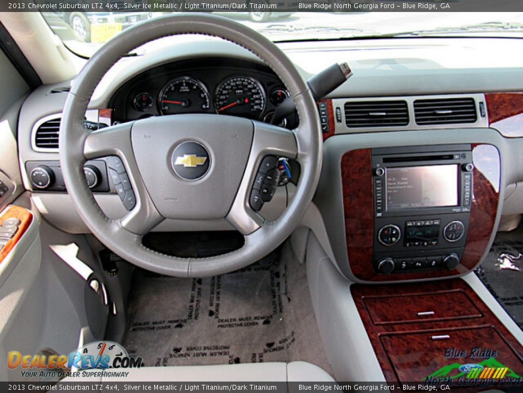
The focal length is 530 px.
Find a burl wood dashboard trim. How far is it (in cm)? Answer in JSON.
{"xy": [365, 213], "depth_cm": 102.6}
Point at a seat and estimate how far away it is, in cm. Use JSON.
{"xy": [220, 374], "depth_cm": 84.0}
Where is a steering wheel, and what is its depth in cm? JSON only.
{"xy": [166, 147], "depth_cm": 86.2}
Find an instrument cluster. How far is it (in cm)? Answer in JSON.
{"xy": [202, 91], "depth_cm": 110.8}
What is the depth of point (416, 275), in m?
1.06
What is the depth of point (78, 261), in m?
1.22
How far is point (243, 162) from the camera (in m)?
0.86
